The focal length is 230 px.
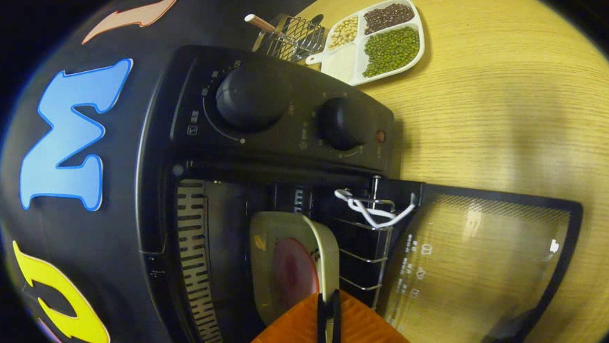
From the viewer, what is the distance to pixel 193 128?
0.289 feet

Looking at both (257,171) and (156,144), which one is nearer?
(156,144)

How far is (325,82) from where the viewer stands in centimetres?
13.1

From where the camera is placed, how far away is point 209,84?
91 mm

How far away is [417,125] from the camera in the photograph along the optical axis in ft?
0.58

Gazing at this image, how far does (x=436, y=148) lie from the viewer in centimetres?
16.1

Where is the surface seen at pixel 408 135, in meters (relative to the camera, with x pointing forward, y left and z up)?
(0.184, -0.094, 0.040)

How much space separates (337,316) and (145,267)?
10.2cm

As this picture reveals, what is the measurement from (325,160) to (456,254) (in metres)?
0.13

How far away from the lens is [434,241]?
0.15m

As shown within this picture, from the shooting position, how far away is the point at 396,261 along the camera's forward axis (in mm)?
182

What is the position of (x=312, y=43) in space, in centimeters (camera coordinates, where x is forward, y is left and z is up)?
(29.3, -0.7, 23.0)

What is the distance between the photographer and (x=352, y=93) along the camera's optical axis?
0.477ft

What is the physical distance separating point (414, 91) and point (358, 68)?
77 millimetres

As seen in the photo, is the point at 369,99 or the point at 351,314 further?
the point at 369,99

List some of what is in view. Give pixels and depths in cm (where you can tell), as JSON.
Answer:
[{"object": "wooden table", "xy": [502, 123], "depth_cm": 11.0}, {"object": "black electric oven", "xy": [268, 158], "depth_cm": 10.9}, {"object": "cream plate", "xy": [272, 240]}, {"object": "wire basket", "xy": [292, 33]}, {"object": "wire rack", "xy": [365, 254]}]

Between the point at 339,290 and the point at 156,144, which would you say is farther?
the point at 339,290

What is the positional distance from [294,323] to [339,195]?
9.3 centimetres
